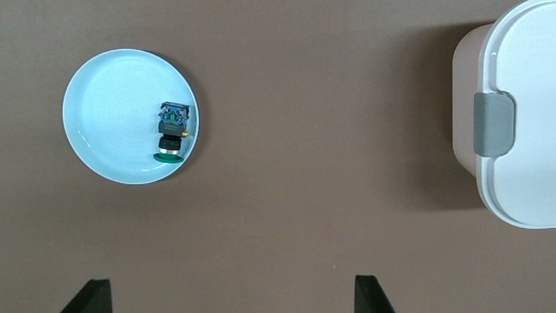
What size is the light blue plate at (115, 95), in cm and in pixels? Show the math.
True span: about 18.6 cm
Opposite edges: (63, 116), (198, 116)
Apparent span = 198 - 63 = 135 px
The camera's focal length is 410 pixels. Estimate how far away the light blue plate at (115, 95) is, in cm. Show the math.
Distance = focal length * true span / apparent span = 410 * 18.6 / 135 = 56.5 cm
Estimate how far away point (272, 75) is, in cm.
55.6
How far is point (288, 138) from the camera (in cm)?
57.2
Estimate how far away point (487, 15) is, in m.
0.531
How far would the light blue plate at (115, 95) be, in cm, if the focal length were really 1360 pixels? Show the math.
Distance = focal length * true span / apparent span = 1360 * 18.6 / 135 = 187.4 cm
